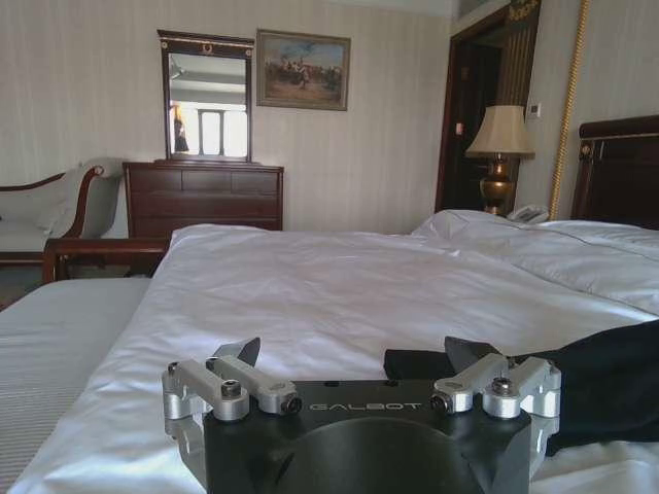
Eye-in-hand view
Query: Depth of the surface at 472,184 from the viewer? [metres]
Result: Approximately 3.85 metres.
Query: Please estimate how far the surface at 454,14 lies from the surface at 378,180. [metres]
Result: Somewhere around 1.61 metres.
Query: How far off is the surface at 454,14 from whoever took this picture? [metres]
Result: That's 3.62 metres.
Query: please estimate depth for the surface at 222,159
[metres]
Result: The camera is 3.41 metres from the surface at 222,159.
Query: Quick check: how far is the surface at 108,344 from the surface at 609,197? [metres]
Result: Roughly 2.34 metres.
Query: What's the z-distance of the surface at 108,344 from the camera? [metres]
Result: Somewhere near 1.02 metres.
Query: If you measured straight from the surface at 472,184 to the surface at 57,209 with a ruler, what would you get? [metres]
Result: Approximately 3.39 metres.
Query: i need the depth for the surface at 378,180
[metres]
Result: Around 3.83 metres.
